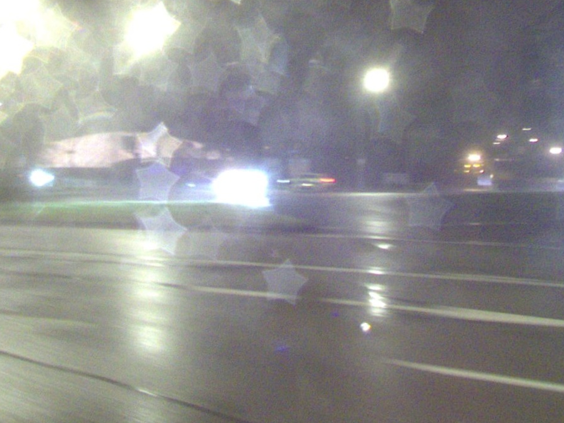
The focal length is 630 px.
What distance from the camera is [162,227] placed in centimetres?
1432

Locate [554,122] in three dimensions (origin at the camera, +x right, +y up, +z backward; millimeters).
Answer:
(27065, 8840, -67014)

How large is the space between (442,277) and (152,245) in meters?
5.31

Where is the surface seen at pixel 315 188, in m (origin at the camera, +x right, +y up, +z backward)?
(2.91, 2.11, -57.82)

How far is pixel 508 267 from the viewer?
31.4ft

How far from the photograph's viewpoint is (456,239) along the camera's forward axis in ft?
42.3

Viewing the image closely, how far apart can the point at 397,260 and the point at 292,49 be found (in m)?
6.72

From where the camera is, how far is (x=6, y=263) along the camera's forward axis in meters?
9.47

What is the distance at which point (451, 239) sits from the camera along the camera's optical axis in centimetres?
1295

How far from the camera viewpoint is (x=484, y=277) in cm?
871

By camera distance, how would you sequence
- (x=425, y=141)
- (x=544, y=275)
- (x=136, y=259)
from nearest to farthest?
(x=544, y=275), (x=136, y=259), (x=425, y=141)

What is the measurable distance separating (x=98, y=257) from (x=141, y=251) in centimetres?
88

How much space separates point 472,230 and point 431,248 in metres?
3.76

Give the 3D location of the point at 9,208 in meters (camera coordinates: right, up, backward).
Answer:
(-7.88, 0.05, -17.52)

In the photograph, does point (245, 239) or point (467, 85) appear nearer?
point (245, 239)

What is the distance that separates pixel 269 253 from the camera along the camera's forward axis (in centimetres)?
1070

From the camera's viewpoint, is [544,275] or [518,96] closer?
[544,275]

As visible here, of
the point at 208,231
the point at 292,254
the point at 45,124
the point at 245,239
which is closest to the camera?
the point at 292,254

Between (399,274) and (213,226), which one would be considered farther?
(213,226)

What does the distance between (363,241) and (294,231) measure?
216 cm

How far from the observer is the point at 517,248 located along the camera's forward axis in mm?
11416

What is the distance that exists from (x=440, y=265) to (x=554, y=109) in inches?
2474

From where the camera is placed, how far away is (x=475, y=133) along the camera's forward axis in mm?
65938
